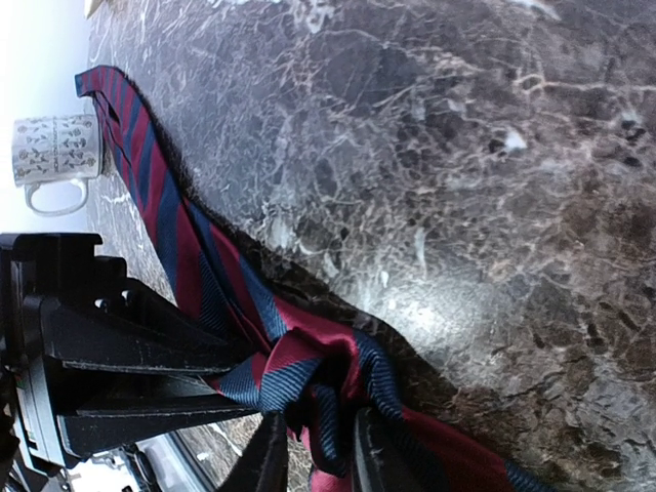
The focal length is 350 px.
Input: How far are you from the white printed mug near <57, 149>? Measure from the fingertips. Answer in a sentence.
Output: It measures 41.4 centimeters.
Input: If we only count the gripper's forward direction, how far is the navy-and-red striped fabric necktie near <217, 287> from the fingertips? Tell me briefly.
Output: About 5.8 centimeters along the axis.
Input: Sideways distance, fingertips to the navy-and-red striped fabric necktie near <217, 287>? Tell me briefly.
Output: Looks like 4.2 centimeters to the left.
Input: The navy-and-red striped fabric necktie near <217, 287>: does the gripper go up or down in its camera picture to point straight at it? Tell me briefly.
Output: Up, as the camera sees it.
